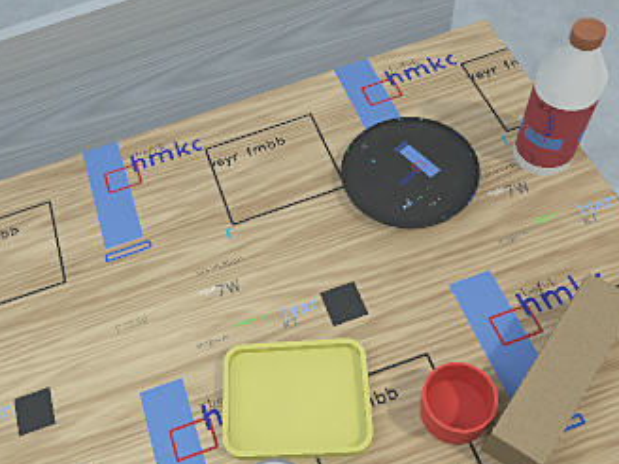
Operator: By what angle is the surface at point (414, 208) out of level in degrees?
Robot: 0 deg
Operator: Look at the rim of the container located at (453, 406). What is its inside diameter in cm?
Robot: 6.1cm
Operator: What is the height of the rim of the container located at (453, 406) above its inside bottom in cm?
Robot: 4.1cm
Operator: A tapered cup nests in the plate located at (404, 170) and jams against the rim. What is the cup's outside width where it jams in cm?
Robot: 15.5cm
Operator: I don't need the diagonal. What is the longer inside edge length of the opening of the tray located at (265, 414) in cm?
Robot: 13.5cm
